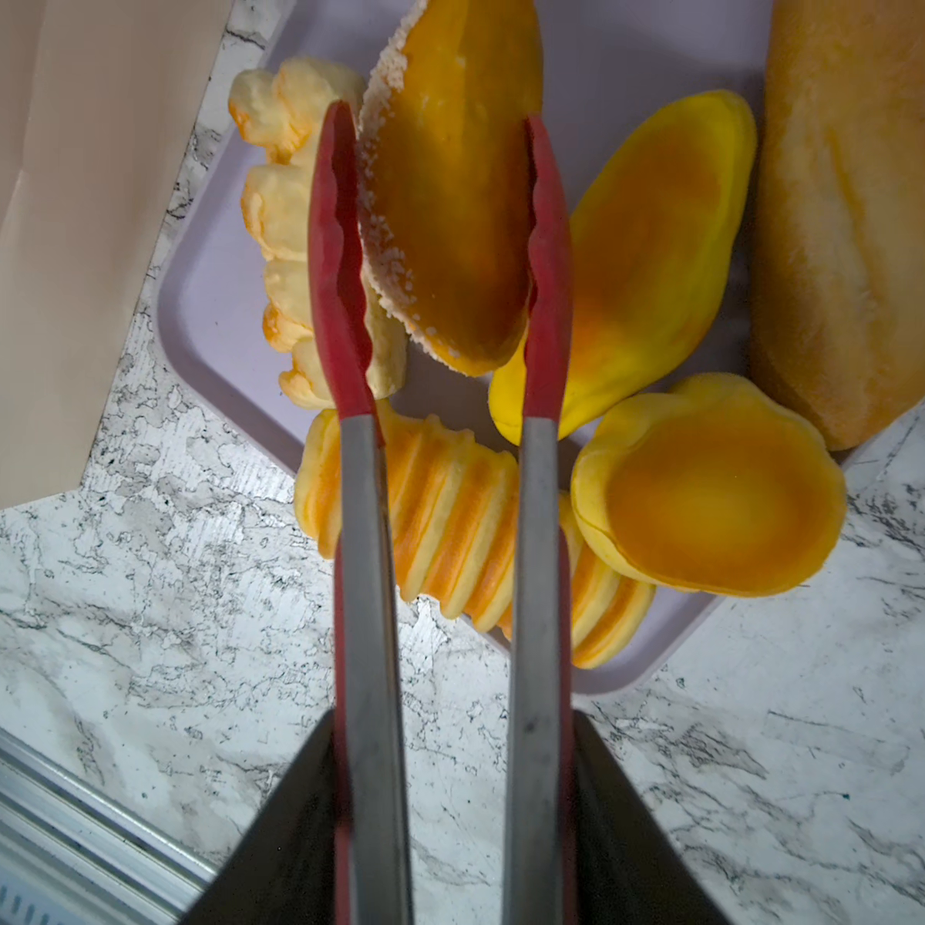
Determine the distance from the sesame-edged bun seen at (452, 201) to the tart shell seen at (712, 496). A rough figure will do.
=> 12 cm.
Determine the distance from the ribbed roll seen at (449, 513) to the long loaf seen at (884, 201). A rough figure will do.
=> 16 cm.
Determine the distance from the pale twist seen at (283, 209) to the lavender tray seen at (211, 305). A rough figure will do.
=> 9 cm.
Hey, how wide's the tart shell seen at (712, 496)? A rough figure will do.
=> 9 cm.
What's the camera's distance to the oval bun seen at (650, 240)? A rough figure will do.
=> 16 cm.
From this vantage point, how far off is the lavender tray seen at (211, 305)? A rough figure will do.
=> 24 cm.
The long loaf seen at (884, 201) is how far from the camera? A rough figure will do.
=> 15 cm.
